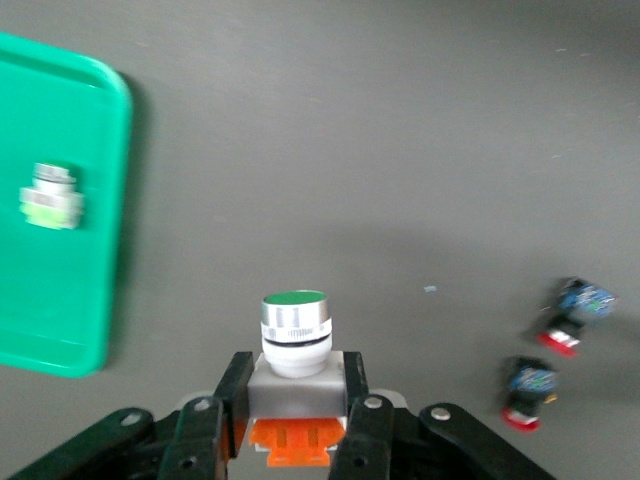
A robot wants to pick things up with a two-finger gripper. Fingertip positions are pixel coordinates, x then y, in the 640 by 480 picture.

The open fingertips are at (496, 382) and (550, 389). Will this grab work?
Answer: Yes

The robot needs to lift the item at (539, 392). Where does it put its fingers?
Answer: [[501, 415], [548, 356]]

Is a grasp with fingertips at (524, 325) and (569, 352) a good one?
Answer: Yes

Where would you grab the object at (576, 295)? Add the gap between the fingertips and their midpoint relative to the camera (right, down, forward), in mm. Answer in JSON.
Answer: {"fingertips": [[545, 291], [601, 320]], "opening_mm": 75, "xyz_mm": [270, 66, 414]}

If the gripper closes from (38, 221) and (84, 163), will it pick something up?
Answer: Yes

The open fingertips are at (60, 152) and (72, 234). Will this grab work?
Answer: Yes

